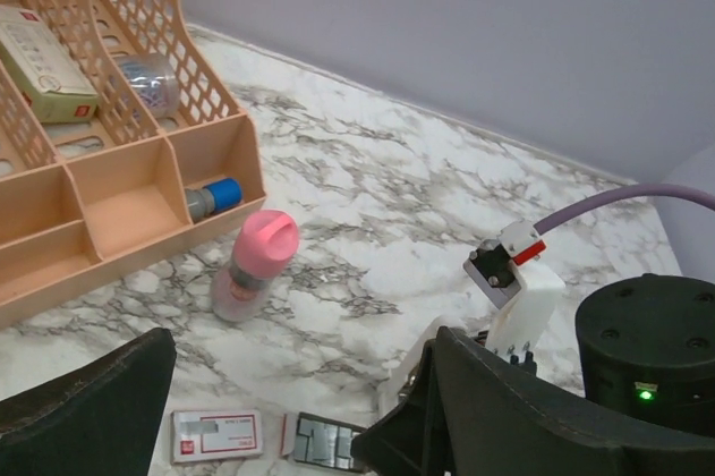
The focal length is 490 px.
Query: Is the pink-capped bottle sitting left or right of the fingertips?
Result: left
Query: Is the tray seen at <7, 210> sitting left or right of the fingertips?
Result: left
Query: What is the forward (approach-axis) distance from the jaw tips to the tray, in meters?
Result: about 0.180 meters
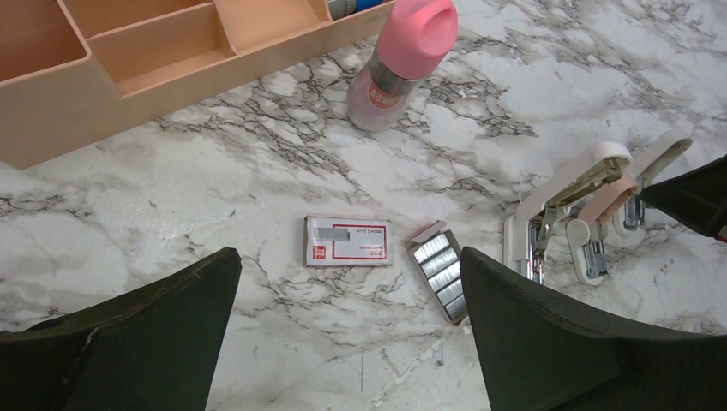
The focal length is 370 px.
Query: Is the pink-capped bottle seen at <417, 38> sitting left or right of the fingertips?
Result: right
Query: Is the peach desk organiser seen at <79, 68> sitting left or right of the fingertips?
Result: left
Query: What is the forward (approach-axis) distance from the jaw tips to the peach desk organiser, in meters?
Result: about 0.101 meters
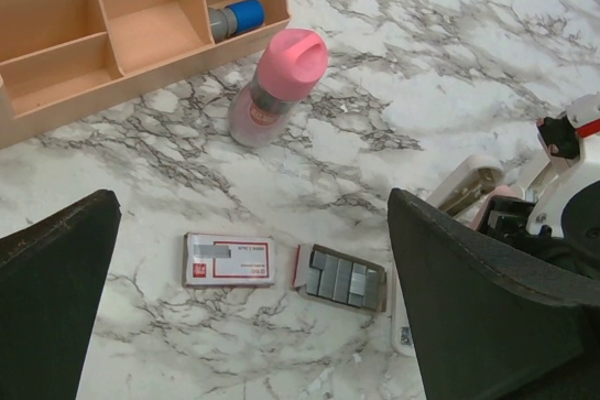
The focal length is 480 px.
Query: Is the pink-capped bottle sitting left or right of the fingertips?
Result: right
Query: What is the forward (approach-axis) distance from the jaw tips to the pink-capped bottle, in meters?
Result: about 0.153 meters
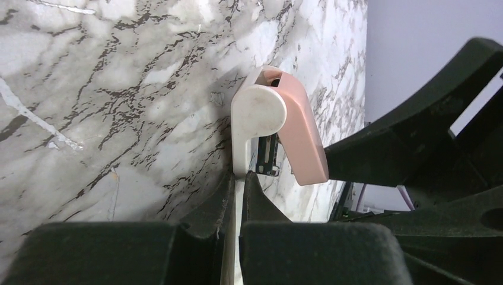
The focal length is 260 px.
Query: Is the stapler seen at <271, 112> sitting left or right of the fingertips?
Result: right
